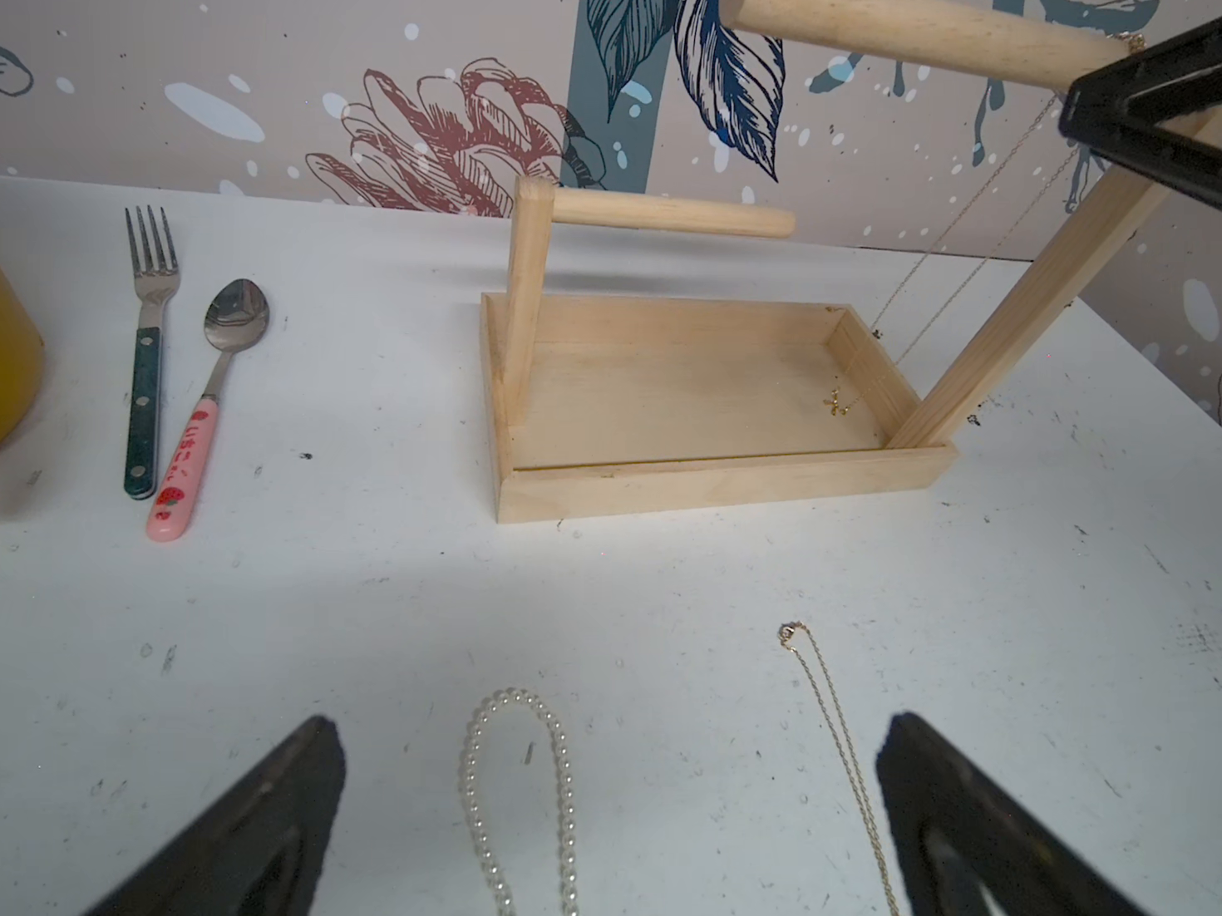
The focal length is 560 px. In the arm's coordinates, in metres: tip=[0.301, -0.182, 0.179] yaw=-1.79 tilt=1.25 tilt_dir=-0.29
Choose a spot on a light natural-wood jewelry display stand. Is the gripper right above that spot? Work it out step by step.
Light natural-wood jewelry display stand: at (658, 404)
Going straight down, the gripper lands at: (514, 890)
Gap right in the picture ≈ 0.071 m
Gap up in the picture ≈ 0.256 m
Picture right, in the arm's axes = (cos(yaw), sin(yaw)) = (cos(-1.79), sin(-1.79)) = (-0.217, -0.976)
Picture up, in the arm's axes = (-sin(yaw), cos(yaw)) = (0.976, -0.217)
Move = gap right × picture right + gap up × picture up = 0.071 × (-0.217, -0.976) + 0.256 × (0.976, -0.217) = (0.234, -0.125) m
Target = tip + move = (0.301, -0.182) + (0.234, -0.125) = (0.535, -0.307) m
Length of the move = √(0.234² + (-0.125)²) = 0.265 m
Lined up (within 0.02 m)? 0.265 ≥ 0.02, so no
